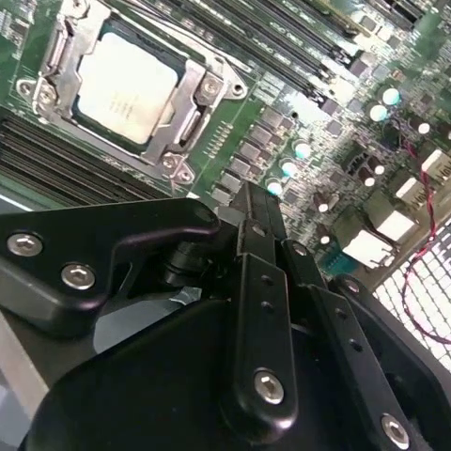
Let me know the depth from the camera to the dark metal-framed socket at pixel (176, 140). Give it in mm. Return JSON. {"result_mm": 199}
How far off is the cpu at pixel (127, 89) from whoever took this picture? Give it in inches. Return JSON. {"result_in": 7.3}
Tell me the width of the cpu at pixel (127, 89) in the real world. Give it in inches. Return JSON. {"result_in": 1.7}
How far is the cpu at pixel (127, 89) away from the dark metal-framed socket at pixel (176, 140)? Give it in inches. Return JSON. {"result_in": 1.4}
